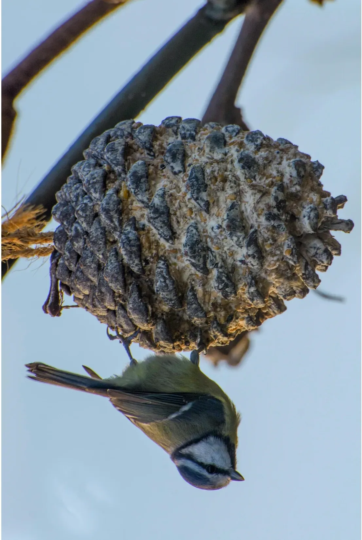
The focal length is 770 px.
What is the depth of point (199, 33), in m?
0.38
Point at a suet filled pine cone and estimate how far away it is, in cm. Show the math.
Position in the image: (191, 231)
Endpoints: (55, 244), (349, 220)
Apparent size = √((349 − 55)² + (244 − 220)²) = 295 px
Real size ≈ 12.6 cm
Distance = focal length × real size ÷ apparent size = 770 × 12.6 ÷ 295 = 32.9 cm
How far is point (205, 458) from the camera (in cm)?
38.1
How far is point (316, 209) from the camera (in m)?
0.32
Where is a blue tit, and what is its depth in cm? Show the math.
Position in the image: (169, 411)
Endpoints: (26, 364), (235, 450)
Apparent size = √((235 − 26)² + (450 − 364)²) = 226 px
Real size ≈ 11.3 cm
Distance = focal length × real size ÷ apparent size = 770 × 11.3 ÷ 226 = 38.5 cm
